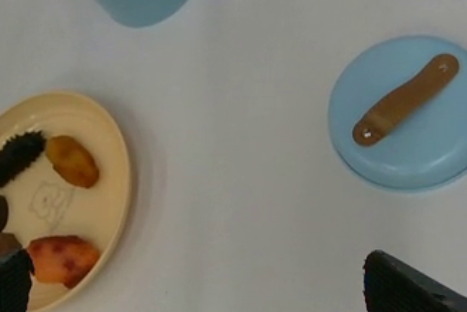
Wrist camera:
* **distance from fingertips to the yellow plate at (47, 204) (mm):** 372
